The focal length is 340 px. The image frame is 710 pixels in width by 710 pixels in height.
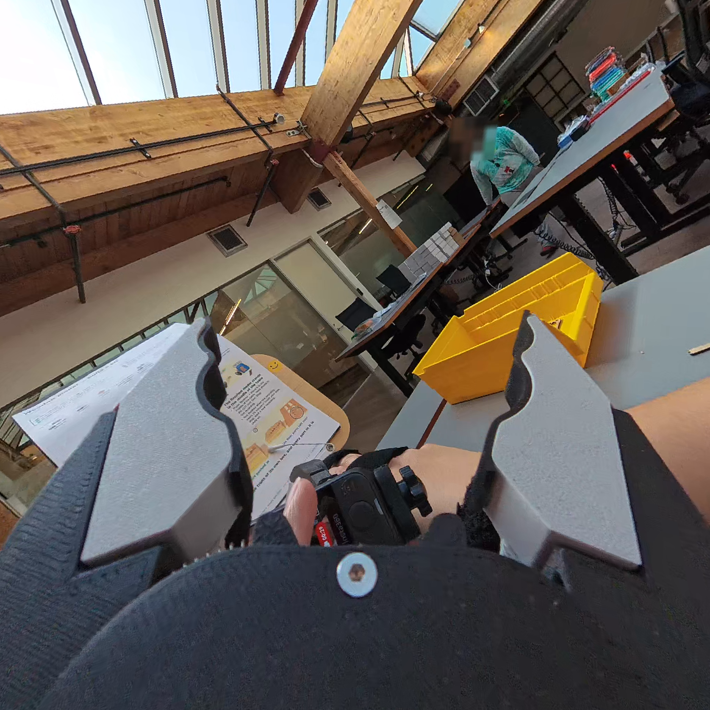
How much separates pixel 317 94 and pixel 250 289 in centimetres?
273.8

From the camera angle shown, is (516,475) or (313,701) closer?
(313,701)

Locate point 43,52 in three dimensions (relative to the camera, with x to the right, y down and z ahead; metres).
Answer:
(-2.670, -2.615, 2.908)

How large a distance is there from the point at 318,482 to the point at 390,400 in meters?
3.457

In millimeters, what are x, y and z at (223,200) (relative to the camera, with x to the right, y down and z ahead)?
(-1906, -2283, 4942)

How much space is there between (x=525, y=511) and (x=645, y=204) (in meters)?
3.078

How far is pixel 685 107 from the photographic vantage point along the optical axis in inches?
77.43

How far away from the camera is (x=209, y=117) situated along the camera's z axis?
3860 millimetres

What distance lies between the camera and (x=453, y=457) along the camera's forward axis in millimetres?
216

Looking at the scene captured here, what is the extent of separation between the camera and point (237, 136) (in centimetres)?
398.7

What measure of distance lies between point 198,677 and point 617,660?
51mm

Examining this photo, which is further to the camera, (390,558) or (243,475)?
(243,475)

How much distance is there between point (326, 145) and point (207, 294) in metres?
2.627

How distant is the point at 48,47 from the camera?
2.915 meters

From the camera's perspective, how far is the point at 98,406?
527 millimetres

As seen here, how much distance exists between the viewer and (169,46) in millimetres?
3625

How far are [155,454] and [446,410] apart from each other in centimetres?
64.9

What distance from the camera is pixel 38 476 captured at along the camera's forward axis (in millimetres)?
3228

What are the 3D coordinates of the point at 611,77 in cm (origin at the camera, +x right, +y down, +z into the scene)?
(365.9, -395.6, 449.1)

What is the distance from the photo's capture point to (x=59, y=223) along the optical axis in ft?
10.783

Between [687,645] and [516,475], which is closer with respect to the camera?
[687,645]
